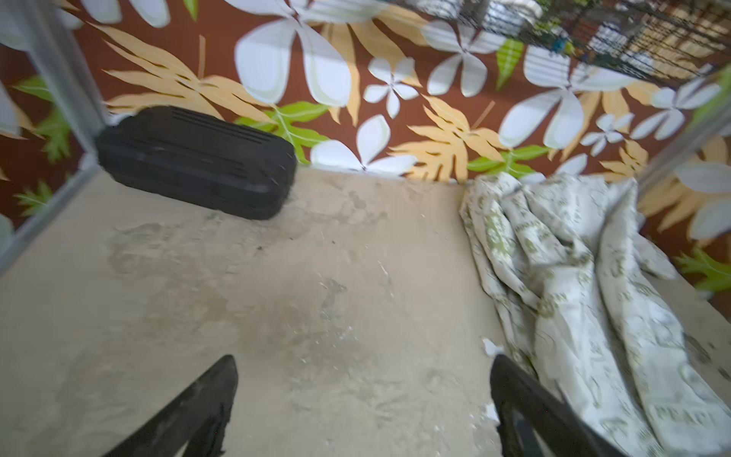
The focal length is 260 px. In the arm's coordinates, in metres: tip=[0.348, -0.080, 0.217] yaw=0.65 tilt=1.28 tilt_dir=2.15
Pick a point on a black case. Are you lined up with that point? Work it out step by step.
Black case: pixel (176, 153)
Going straight down, the gripper lands at: (313, 453)
Offset right in the image ≈ -0.231 m
Offset up in the image ≈ 0.281 m
Image right, in the arm's axes = (cos(yaw), sin(yaw)) = (cos(0.65), sin(0.65)) = (0.796, 0.605)
Image up, in the arm's axes = (-sin(yaw), cos(yaw)) = (-0.605, 0.796)
Move = offset right × image right + offset up × image up = -0.231 × (0.796, 0.605) + 0.281 × (-0.605, 0.796) = (-0.354, 0.084) m
New position = tip + move = (0.348, -0.080) + (-0.354, 0.084) = (-0.006, 0.004) m
Length of the move = √((-0.354)² + 0.084²) = 0.364 m
Lined up (within 0.02 m)? 0.364 ≥ 0.02, so no
